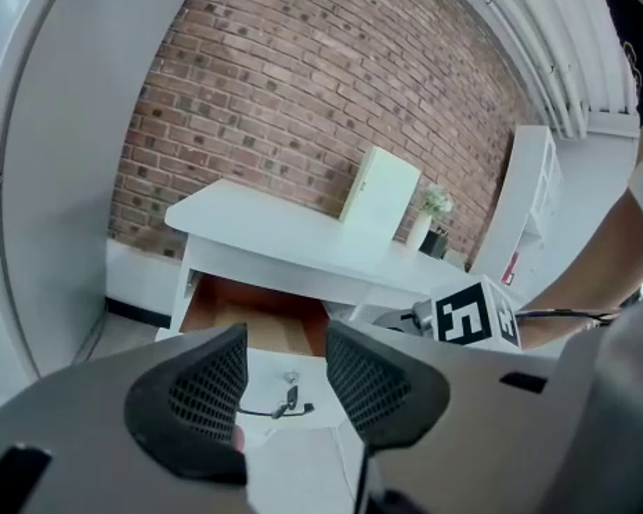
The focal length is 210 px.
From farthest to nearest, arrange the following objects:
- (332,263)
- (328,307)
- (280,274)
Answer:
(328,307), (280,274), (332,263)

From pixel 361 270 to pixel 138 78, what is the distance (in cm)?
82.6

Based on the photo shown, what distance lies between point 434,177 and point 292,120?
841mm

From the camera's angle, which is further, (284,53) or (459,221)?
(459,221)

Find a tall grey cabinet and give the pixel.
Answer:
[43, 82]

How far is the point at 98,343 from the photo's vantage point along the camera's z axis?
52.2cm

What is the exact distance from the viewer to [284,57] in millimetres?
569

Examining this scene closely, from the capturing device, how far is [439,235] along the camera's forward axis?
3.306 ft

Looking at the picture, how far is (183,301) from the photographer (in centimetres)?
27.6

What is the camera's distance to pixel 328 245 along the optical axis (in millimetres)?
368

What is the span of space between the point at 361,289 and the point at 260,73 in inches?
31.51

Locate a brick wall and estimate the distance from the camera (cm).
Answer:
(307, 54), 59.4 cm

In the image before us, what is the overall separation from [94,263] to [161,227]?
11.48 inches

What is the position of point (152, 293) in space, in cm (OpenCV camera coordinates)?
(-71.3, 18.5, 72.8)

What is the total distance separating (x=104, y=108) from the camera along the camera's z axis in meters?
0.270

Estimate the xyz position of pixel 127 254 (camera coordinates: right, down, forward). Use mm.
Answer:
(-774, 19, 632)

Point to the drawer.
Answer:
(252, 306)

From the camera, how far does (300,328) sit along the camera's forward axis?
20.05 inches

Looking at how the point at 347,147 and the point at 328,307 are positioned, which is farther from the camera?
the point at 347,147

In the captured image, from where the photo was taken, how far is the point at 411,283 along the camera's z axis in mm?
359
